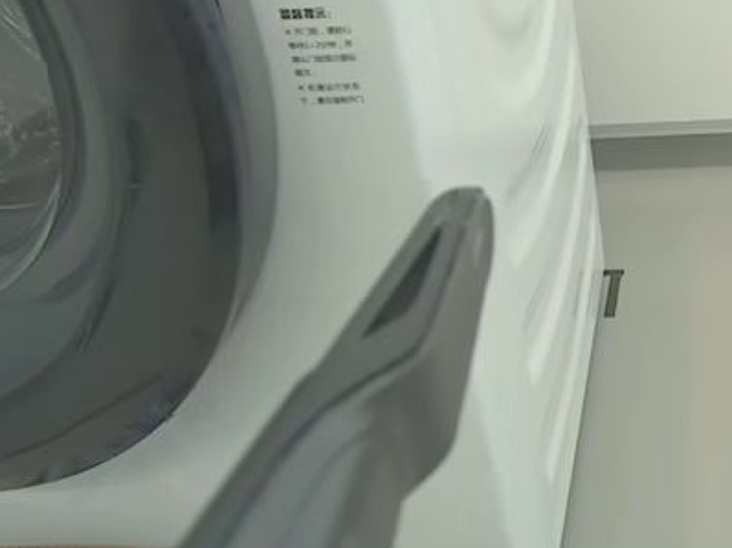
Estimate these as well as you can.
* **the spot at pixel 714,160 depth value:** 43 inches.
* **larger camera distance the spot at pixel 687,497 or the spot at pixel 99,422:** The spot at pixel 687,497.
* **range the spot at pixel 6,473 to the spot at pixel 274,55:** 11 inches.
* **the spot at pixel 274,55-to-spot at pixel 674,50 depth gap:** 22 inches.
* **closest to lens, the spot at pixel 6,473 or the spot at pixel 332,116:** The spot at pixel 332,116.
